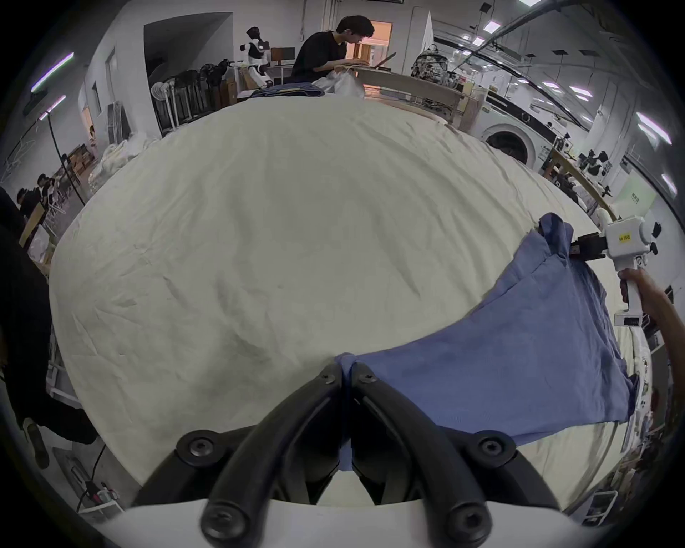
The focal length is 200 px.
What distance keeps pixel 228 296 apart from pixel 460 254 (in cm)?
23.1

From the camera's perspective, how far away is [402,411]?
76 mm

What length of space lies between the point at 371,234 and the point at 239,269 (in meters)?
0.127

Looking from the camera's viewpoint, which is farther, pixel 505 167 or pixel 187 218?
pixel 505 167

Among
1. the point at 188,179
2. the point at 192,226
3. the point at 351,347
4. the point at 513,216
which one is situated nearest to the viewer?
the point at 351,347

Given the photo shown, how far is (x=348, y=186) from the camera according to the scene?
0.768ft

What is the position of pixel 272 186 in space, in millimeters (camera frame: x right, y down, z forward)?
(-85, -107, 221)

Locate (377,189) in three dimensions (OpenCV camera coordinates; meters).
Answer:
(0.043, -0.107, 0.237)

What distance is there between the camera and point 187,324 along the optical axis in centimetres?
12.9

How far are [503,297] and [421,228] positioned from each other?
123mm

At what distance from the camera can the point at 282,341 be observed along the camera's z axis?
13.7 cm

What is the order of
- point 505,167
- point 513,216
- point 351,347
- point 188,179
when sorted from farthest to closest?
point 505,167
point 513,216
point 188,179
point 351,347

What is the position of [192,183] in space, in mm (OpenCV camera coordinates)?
(-212, -128, 217)

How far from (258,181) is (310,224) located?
0.348 feet

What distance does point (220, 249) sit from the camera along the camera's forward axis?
0.554ft

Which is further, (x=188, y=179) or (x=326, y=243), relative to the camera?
(x=188, y=179)

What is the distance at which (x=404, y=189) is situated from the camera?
0.245 metres

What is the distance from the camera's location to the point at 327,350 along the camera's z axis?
0.139 metres

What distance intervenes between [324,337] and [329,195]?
157 mm

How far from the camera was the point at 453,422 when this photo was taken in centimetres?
12.3

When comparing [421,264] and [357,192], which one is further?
[357,192]

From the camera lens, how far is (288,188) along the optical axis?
22.1 cm

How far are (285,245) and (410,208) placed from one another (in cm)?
15.1
